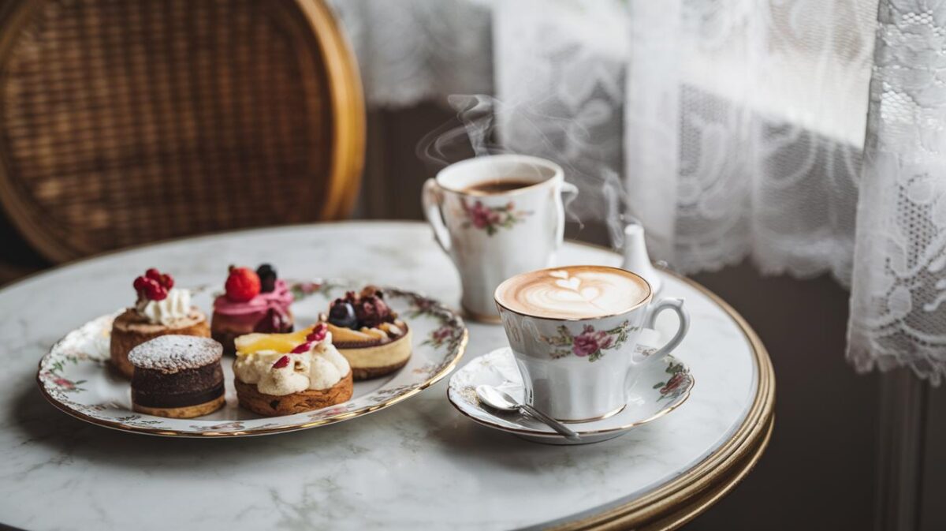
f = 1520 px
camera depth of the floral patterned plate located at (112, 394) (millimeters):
957
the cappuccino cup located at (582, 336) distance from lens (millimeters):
852
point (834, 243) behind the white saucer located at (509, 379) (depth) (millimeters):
210
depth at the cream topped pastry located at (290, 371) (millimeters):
912
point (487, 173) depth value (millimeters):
1092
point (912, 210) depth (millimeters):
972
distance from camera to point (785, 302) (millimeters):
1267
